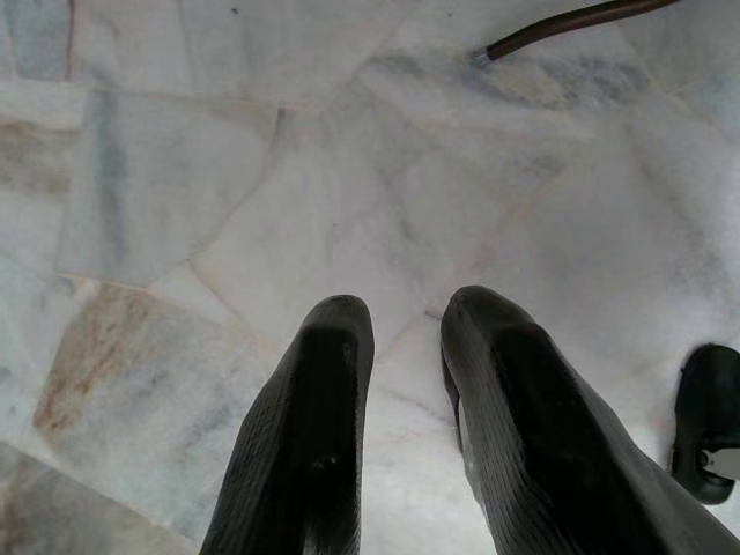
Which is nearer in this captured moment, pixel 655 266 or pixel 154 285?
pixel 655 266

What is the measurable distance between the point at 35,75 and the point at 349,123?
2.011 ft

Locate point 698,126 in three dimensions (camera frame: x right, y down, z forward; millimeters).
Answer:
(447, -210, 642)

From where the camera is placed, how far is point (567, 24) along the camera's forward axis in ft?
1.905

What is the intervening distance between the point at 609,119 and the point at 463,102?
0.684 ft

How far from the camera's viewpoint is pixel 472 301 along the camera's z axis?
0.091 metres

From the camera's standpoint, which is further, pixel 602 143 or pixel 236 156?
pixel 236 156

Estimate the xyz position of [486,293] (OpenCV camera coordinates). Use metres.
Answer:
(0.023, 0.003, 0.096)

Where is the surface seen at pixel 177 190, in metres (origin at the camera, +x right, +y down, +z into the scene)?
(-0.327, -0.147, 0.776)

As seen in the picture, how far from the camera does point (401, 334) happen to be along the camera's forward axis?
0.690 m

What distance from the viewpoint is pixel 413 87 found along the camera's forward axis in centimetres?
71.4

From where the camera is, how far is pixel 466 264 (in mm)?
681

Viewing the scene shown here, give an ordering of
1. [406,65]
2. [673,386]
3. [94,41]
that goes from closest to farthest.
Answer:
[673,386]
[406,65]
[94,41]

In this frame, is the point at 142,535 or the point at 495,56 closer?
the point at 495,56

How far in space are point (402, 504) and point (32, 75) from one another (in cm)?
98.4

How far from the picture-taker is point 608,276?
646mm

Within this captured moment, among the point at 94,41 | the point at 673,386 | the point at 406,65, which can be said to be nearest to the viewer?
the point at 673,386

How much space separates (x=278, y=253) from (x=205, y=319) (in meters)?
0.161

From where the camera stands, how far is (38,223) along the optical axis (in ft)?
2.724

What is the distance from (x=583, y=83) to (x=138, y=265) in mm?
750

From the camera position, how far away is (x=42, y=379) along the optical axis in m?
0.805

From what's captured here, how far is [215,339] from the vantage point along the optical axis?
0.747m

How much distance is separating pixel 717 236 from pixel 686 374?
190mm
